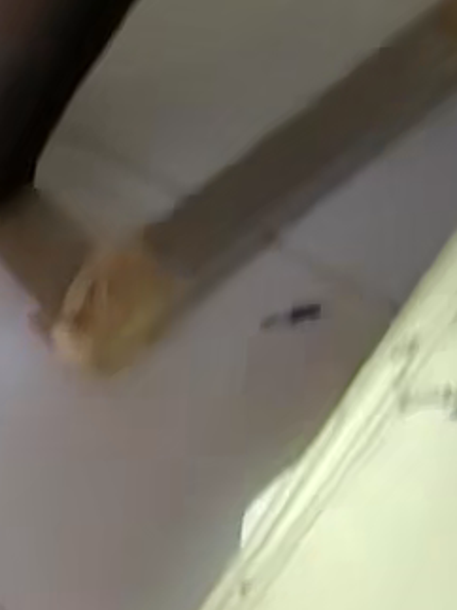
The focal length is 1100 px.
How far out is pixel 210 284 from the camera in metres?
0.680

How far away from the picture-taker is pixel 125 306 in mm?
673

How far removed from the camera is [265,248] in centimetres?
69.2

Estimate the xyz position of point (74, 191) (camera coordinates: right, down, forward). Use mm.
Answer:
(-101, -75, 726)

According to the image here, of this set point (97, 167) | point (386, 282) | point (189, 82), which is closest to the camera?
point (386, 282)

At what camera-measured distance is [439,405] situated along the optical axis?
1.543ft

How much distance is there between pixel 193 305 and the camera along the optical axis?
0.674 m

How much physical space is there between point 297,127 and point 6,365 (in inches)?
9.05

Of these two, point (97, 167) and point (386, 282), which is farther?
point (97, 167)

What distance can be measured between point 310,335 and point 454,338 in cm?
16.3

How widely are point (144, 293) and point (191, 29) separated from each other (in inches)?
19.69

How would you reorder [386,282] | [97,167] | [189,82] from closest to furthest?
[386,282] → [97,167] → [189,82]

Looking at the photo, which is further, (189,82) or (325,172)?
(189,82)

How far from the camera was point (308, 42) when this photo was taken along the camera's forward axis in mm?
1099

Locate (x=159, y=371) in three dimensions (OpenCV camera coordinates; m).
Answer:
(-0.040, 0.038, 0.659)

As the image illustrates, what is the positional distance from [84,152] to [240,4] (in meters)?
0.416

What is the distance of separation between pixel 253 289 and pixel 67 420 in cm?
13.2

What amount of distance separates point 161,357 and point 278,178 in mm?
133

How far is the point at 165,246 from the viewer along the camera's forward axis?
2.235 ft

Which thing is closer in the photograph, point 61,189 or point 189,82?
point 61,189

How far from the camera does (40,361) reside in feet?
2.186

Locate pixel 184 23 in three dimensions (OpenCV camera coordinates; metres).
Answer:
(-0.046, -0.284, 1.092)

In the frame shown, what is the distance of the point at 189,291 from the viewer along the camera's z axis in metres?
0.678
